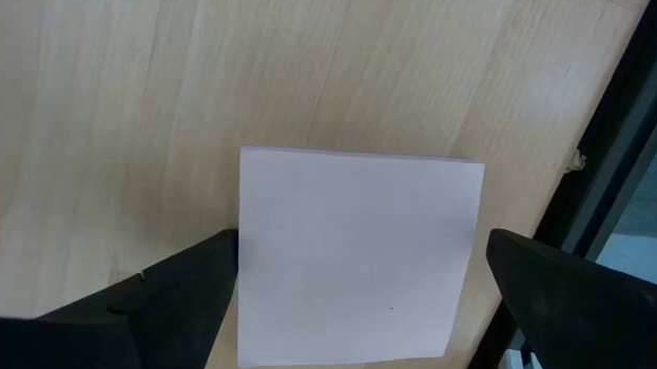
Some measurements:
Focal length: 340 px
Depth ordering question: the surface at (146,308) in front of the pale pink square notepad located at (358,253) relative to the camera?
Yes
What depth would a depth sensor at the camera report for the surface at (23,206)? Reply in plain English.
That's 8.8cm.
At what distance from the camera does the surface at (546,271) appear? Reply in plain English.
That's 7.9cm.
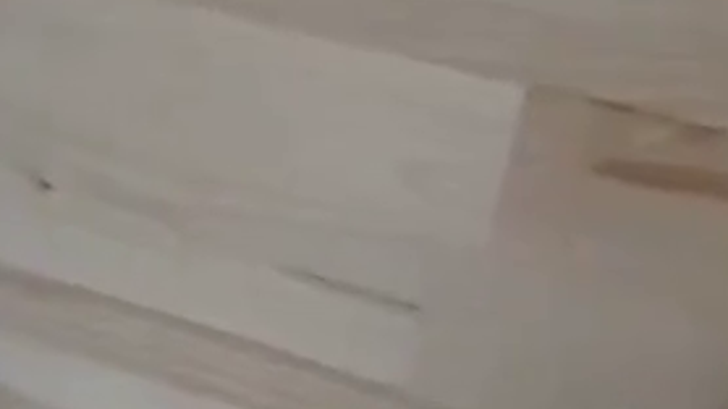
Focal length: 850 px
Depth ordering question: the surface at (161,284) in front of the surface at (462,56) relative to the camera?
No
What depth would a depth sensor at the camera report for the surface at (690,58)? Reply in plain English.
That's 20.3cm.
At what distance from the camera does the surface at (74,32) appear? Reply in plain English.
That's 27.0cm.
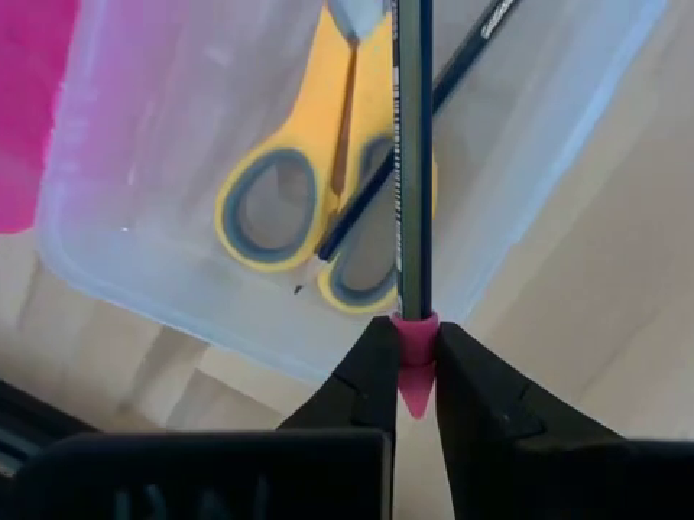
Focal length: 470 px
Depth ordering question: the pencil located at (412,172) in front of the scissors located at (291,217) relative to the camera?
Yes
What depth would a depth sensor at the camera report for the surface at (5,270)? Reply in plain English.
That's 20.2cm.
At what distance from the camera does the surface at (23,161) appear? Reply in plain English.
That's 18.4cm.
